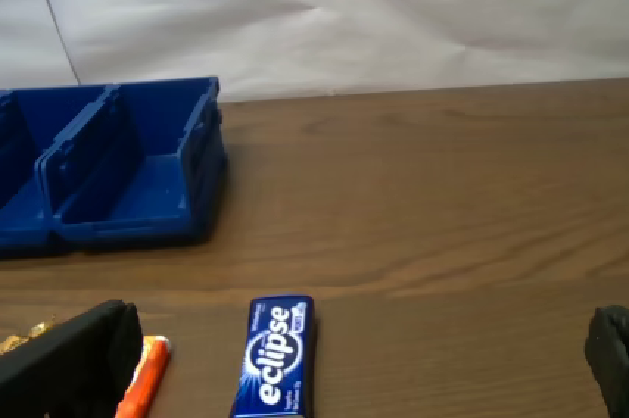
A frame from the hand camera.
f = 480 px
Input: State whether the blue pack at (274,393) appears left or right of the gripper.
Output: left
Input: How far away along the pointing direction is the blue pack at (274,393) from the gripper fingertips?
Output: 3.3 inches
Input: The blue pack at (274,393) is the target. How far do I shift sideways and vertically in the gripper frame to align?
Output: 2.0 inches to the left; 5.8 inches down
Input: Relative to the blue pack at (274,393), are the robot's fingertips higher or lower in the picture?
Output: higher
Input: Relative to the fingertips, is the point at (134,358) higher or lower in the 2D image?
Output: lower
